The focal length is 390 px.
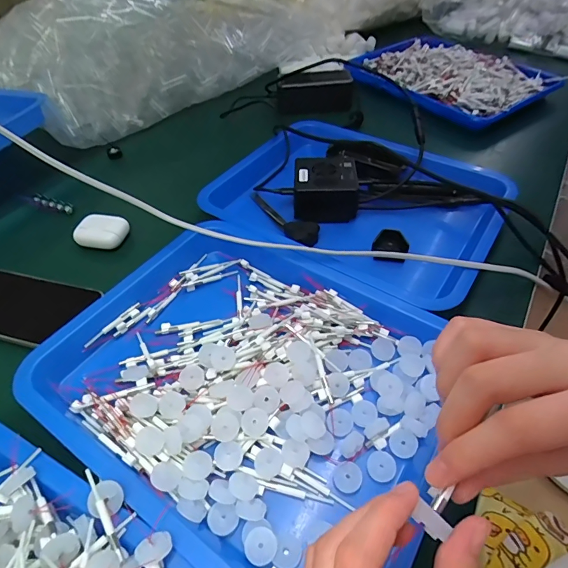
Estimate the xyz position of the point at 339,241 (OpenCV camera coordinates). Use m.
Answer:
(0.069, -0.053, 0.487)

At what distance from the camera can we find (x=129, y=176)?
637 millimetres

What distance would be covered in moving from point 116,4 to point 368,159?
45.6cm

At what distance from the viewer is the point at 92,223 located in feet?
1.523

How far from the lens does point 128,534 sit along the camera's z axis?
250 mm

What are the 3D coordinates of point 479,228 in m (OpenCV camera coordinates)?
(0.250, -0.071, 0.502)

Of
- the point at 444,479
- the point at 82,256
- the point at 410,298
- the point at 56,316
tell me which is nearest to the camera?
the point at 444,479

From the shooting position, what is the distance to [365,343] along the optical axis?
370mm

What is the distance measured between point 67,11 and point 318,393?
2.220 ft

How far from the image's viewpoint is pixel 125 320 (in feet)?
1.278

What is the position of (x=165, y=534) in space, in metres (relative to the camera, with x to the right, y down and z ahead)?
(-0.073, 0.153, 0.241)

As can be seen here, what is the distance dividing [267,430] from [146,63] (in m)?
0.607

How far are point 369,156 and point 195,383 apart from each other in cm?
39.6

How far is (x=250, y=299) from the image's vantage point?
0.403 metres

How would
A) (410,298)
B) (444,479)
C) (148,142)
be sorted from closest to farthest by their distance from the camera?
(444,479) → (410,298) → (148,142)

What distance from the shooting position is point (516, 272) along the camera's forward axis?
40.0 cm

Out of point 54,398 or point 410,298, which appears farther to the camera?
point 410,298

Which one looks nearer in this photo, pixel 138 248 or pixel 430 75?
pixel 138 248

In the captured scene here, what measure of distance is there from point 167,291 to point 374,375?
0.227m

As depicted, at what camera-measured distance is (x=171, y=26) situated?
0.645 meters

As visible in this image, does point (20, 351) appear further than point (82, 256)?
No

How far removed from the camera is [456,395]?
174 mm

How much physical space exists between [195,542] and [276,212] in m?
0.366
